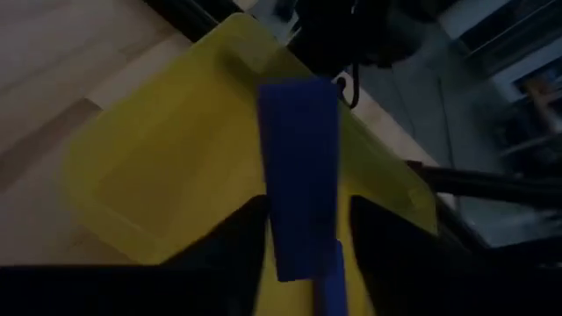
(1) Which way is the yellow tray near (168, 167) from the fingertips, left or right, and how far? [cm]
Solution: 9.0 cm left.
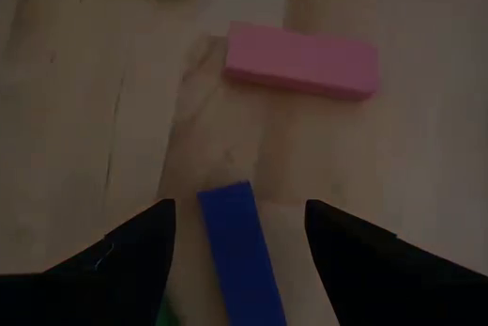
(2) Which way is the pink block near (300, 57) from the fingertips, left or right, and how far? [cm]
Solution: 3.2 cm right.
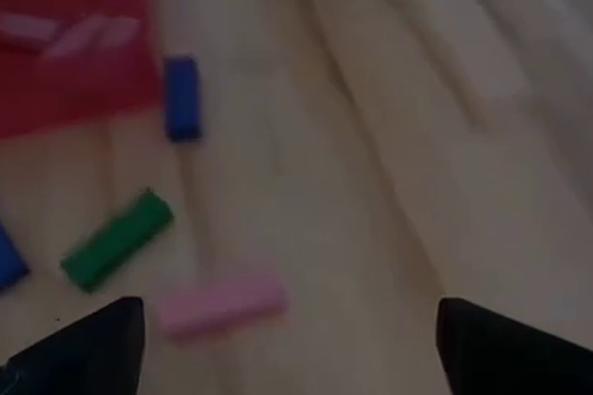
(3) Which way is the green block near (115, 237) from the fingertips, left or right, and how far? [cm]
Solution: 9.2 cm left.
